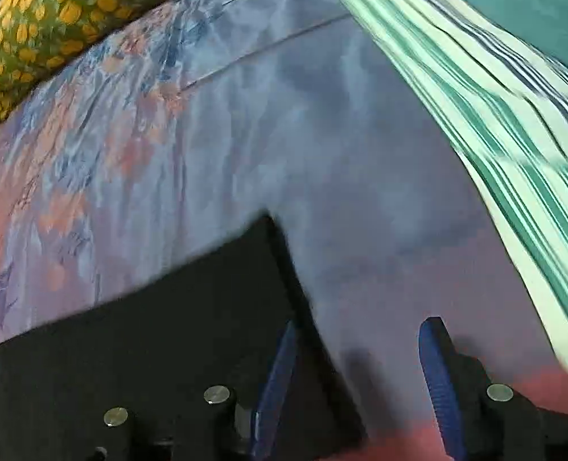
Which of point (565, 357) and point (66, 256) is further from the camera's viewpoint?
point (66, 256)

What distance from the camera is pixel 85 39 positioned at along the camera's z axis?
545 mm

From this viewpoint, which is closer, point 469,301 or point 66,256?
point 469,301

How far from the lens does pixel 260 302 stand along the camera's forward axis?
0.574 feet

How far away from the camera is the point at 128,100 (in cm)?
35.6

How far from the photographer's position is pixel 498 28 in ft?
0.65

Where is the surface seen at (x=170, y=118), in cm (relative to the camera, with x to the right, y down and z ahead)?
(-10.5, -9.9, 29.6)

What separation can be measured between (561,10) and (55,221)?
45.5cm

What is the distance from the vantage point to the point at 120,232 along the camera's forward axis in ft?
0.81

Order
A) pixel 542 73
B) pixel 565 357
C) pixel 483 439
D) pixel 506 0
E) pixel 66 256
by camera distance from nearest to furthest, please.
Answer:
pixel 483 439 → pixel 565 357 → pixel 542 73 → pixel 506 0 → pixel 66 256

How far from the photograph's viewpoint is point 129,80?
1.275 ft

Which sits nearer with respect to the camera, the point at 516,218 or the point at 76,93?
the point at 516,218

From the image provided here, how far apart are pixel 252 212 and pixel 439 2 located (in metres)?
0.24

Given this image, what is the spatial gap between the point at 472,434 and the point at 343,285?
0.11m

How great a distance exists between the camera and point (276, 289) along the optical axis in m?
0.17

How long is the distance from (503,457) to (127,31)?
69.5cm

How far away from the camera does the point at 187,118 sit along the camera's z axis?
28.4cm

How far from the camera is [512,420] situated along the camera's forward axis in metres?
0.06

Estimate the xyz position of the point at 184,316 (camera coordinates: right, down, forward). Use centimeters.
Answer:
(-5.7, 4.7, 18.7)

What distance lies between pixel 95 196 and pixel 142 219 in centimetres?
8.5

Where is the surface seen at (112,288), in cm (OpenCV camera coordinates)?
(-12.1, 3.9, 22.5)

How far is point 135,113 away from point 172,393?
280 millimetres

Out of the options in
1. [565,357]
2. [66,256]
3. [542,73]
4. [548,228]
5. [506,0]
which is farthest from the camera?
[66,256]
